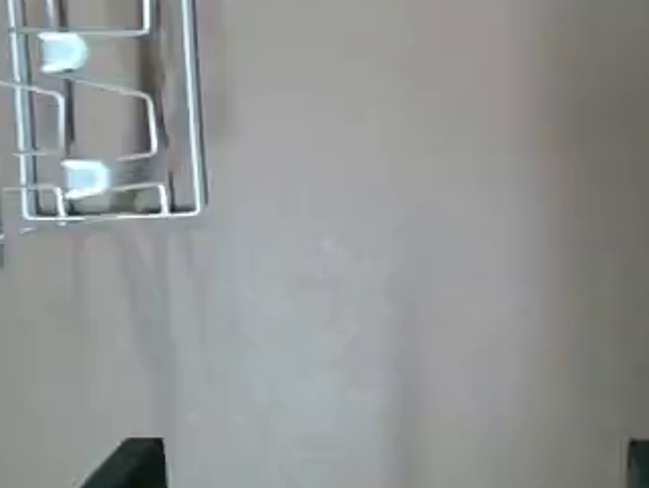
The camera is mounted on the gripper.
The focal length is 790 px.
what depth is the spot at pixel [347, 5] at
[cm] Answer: 56.4 cm
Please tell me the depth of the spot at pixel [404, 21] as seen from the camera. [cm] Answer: 55.9 cm
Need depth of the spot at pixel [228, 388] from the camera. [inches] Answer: 24.7 in
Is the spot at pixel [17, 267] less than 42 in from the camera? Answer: yes
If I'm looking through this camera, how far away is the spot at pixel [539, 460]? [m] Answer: 0.592 m
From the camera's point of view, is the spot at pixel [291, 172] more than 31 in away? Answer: no
